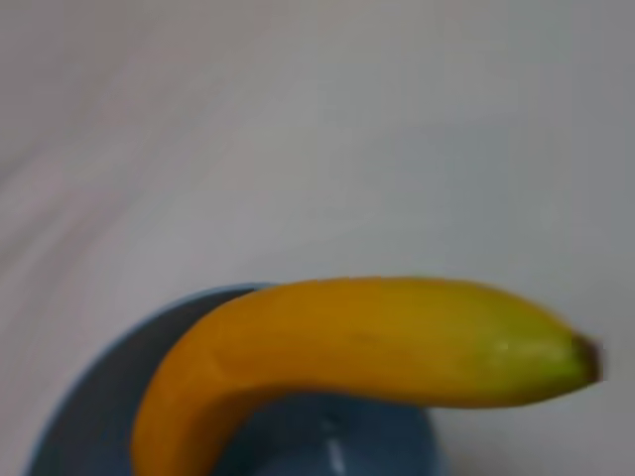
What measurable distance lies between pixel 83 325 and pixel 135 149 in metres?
0.135

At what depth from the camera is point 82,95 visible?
468 millimetres

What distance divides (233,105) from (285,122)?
4.6 centimetres

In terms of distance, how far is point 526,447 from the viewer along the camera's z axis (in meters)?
0.243

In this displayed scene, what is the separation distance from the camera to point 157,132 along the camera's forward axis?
0.419 meters

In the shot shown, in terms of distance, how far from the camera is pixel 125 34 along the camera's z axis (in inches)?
19.86

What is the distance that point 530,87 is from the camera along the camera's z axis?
0.358 m

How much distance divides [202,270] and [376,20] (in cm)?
22.5

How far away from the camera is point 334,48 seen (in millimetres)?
426

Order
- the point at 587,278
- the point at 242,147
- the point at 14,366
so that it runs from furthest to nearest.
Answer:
the point at 242,147 → the point at 14,366 → the point at 587,278

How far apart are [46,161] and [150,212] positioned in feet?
0.370

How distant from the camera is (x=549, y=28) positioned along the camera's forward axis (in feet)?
1.259

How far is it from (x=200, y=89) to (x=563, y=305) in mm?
290

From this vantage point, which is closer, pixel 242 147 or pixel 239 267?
pixel 239 267

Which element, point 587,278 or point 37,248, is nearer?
point 587,278

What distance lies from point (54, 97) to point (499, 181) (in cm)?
35.1

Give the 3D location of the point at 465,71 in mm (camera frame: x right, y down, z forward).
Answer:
(89, -105, 379)

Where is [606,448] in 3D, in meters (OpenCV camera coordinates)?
(0.110, 0.082, 0.236)

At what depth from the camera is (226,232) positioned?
0.349 meters

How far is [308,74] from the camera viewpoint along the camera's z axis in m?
0.416

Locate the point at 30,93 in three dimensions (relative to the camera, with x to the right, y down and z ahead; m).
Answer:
(-0.237, -0.118, 0.489)

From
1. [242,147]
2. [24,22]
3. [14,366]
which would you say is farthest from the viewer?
[24,22]

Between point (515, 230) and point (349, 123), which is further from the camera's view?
point (349, 123)
